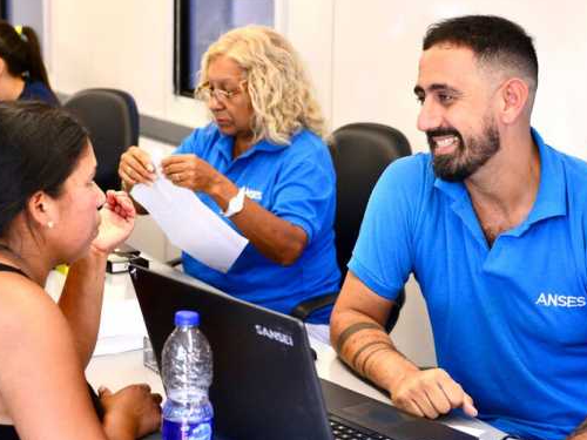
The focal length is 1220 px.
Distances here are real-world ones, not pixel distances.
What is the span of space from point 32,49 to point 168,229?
6.59ft

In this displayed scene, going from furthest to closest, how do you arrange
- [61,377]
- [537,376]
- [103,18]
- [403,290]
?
[103,18]
[403,290]
[537,376]
[61,377]

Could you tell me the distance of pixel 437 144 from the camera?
2294mm

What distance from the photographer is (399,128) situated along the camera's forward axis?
11.8 ft

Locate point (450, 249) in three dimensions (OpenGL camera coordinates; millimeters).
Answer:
(292, -55, -2312)

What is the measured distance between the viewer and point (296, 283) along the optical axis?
3059mm

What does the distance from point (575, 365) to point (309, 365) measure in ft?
2.72

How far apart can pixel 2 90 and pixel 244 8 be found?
98 centimetres

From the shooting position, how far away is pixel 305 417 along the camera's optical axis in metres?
1.64

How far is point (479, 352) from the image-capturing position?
230cm

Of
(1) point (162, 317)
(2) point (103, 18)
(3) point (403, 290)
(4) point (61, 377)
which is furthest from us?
(2) point (103, 18)

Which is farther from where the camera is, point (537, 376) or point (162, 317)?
point (537, 376)

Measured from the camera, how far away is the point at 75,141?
1.75 m

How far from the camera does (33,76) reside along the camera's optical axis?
4.66m

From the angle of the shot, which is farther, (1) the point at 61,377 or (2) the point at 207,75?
(2) the point at 207,75

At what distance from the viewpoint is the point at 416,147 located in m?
3.57

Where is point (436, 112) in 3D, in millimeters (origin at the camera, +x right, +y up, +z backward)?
(263, 200, -2286)

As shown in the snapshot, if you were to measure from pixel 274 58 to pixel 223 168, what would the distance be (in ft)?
1.04

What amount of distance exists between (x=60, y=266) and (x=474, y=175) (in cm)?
101

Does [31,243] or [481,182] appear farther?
[481,182]

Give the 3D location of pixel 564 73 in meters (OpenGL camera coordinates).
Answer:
(0.65, 0.36, -3.02)

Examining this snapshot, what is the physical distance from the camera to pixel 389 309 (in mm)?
2428

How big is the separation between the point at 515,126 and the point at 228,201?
848mm
